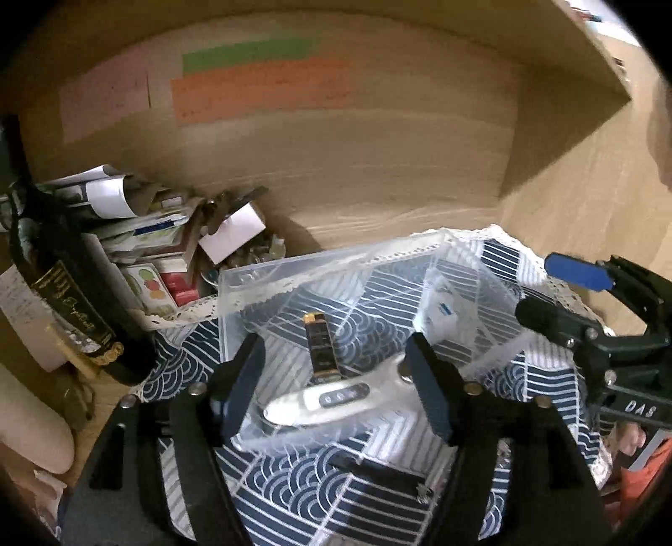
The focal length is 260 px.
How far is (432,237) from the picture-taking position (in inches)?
11.07

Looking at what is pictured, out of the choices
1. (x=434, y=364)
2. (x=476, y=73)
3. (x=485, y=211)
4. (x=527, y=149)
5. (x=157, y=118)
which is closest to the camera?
(x=434, y=364)

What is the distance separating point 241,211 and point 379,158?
19.6 centimetres

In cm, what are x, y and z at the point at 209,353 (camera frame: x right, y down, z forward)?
(-12.6, 8.2, 22.6)

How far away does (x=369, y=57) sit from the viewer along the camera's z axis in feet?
0.74

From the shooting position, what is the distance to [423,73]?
249 mm

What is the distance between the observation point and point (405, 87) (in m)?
0.26

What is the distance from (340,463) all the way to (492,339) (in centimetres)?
21.2

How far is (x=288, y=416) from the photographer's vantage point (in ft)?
0.58

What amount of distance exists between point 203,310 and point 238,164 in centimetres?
17.5

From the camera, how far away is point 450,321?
0.23 m

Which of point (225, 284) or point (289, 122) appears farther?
point (289, 122)

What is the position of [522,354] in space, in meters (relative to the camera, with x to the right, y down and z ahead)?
(0.218, 0.097, 0.232)

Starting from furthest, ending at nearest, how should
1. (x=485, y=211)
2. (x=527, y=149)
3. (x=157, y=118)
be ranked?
(x=485, y=211), (x=527, y=149), (x=157, y=118)

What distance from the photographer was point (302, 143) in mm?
285

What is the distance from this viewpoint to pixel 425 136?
0.31 metres

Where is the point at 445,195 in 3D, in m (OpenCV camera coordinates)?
(0.183, -0.125, 0.389)

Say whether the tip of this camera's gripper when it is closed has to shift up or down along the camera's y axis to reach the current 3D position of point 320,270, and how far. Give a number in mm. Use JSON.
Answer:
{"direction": "up", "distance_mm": 36}

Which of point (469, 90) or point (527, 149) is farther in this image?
point (527, 149)

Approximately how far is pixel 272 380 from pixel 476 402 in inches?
7.58

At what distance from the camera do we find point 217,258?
0.855 ft

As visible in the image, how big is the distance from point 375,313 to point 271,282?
0.12 meters

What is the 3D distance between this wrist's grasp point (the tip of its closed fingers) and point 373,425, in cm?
10.4

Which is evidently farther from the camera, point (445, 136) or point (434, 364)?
point (445, 136)

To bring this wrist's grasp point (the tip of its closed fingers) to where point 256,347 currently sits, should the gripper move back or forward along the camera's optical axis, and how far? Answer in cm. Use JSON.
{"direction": "back", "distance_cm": 2.5}

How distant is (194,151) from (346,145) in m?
0.19

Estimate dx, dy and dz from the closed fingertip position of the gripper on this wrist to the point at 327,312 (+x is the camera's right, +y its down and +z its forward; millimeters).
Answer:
(-8, 11, 155)
